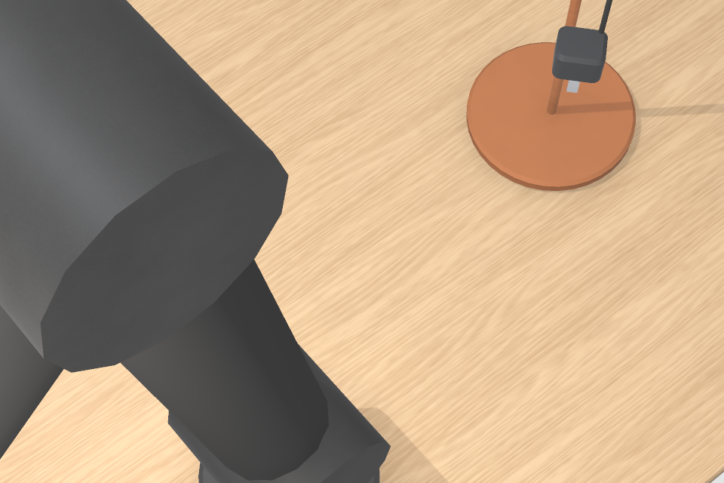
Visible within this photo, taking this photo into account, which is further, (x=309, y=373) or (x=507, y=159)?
(x=507, y=159)

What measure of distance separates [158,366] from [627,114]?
26.13 inches

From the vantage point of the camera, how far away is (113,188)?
1.293 ft

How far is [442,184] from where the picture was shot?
1.11 metres

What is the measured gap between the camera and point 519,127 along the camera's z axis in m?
1.12

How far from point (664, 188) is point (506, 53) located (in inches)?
7.40

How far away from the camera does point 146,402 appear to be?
1.03 meters

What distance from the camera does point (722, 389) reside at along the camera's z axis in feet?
3.37

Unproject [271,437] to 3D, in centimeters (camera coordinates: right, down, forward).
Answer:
(-5.2, 11.3, 72.9)

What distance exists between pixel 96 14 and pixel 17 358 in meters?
0.13

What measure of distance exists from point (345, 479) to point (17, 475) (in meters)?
0.31

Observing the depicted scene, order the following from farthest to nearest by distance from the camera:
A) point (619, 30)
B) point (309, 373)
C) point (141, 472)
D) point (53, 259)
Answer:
1. point (619, 30)
2. point (141, 472)
3. point (309, 373)
4. point (53, 259)

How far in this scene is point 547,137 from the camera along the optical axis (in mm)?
1115

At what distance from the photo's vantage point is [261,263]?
108.3cm

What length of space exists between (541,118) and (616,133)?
0.07 meters

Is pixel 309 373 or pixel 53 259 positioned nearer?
pixel 53 259

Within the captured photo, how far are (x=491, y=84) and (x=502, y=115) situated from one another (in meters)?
0.03

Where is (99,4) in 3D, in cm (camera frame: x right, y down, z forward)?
(-9.1, -8.2, 44.0)

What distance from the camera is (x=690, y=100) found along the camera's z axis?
1146mm

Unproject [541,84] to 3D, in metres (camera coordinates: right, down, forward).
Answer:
(0.161, -0.141, 1.140)

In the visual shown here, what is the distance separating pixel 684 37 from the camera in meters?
1.18

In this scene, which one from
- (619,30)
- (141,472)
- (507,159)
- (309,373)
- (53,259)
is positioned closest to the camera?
(53,259)
